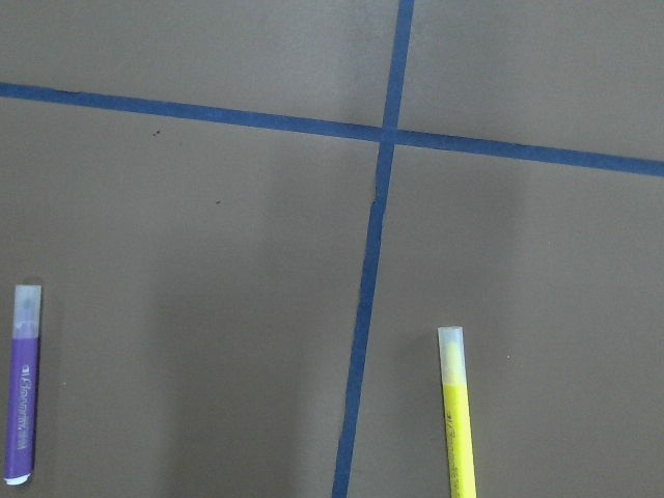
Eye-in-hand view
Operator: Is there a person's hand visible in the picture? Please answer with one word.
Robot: No
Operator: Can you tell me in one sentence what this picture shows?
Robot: Two marker-like pens, one purple and one yellow, lie on a grayish-brown surface crossed by blue lines.
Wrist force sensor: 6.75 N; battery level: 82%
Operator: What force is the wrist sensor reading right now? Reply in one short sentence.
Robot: The wrist force sensor reads 6.75 N.
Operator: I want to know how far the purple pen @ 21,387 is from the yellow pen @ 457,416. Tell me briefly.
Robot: My estimate is 29.2 cm.
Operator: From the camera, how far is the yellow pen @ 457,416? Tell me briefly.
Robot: I'd estimate 31.1 cm.
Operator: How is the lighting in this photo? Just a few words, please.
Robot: Fairly dim and even
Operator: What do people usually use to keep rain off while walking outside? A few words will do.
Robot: An umbrella or raincoat
